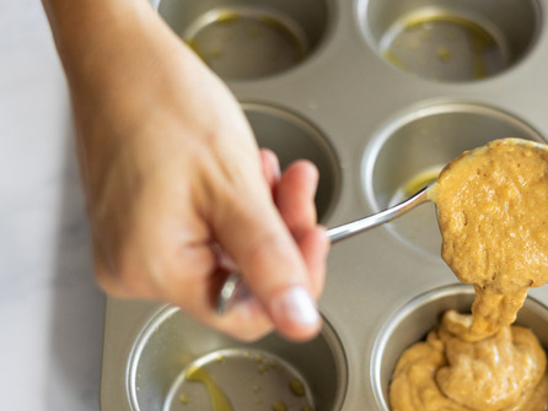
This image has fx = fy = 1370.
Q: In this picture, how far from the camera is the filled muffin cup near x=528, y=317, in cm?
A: 47.6
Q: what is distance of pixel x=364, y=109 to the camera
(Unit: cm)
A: 51.0
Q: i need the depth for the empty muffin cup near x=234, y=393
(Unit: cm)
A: 49.1
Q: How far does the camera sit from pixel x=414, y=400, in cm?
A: 46.7
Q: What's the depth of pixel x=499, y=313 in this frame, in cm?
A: 45.6
